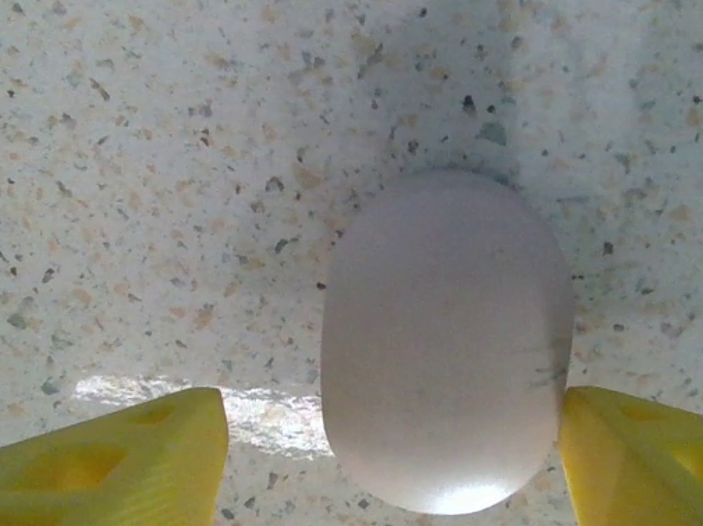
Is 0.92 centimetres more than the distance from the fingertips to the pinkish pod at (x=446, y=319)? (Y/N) N.
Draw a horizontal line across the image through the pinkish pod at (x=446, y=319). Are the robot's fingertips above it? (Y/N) N.
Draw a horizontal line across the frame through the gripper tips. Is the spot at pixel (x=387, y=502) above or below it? Below.
